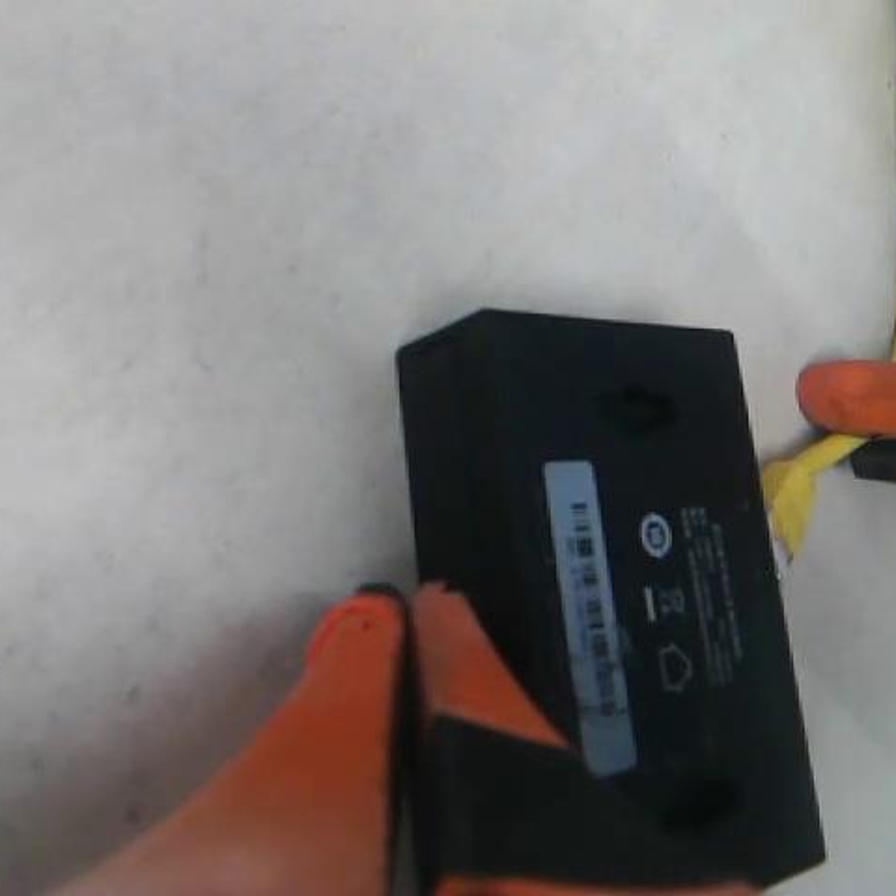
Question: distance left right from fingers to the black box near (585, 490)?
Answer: My estimate is 2.2 centimeters right.

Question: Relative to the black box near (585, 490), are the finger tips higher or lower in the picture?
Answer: In the picture, the finger tips appear lower than the black box near (585, 490).

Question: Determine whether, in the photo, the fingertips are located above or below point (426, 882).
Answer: The fingertips appear above point (426, 882) in the photo.

